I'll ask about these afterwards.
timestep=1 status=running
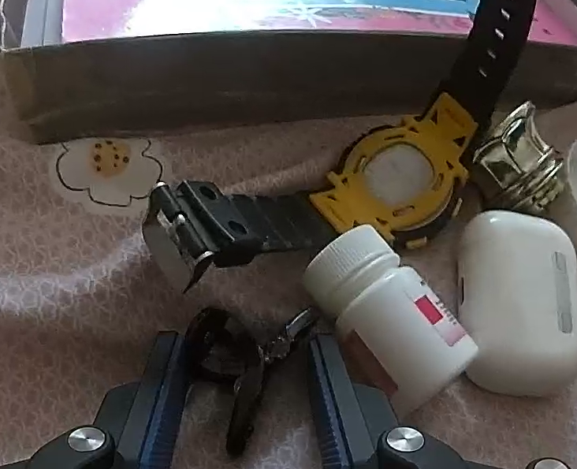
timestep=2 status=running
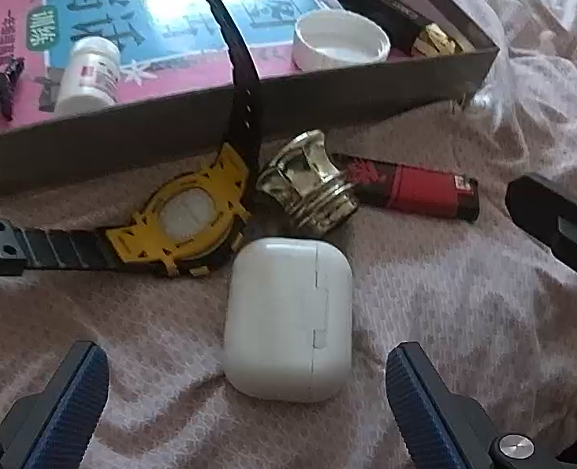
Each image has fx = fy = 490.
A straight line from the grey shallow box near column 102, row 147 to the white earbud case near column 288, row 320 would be 10.1 centimeters long.
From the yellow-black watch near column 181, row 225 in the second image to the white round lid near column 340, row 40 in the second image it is 13.6 centimeters.
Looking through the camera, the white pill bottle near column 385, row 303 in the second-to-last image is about 11.7 centimeters away.
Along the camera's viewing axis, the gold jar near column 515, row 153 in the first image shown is 15.6 centimeters out.
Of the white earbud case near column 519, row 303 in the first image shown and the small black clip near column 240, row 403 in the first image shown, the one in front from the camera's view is the small black clip.
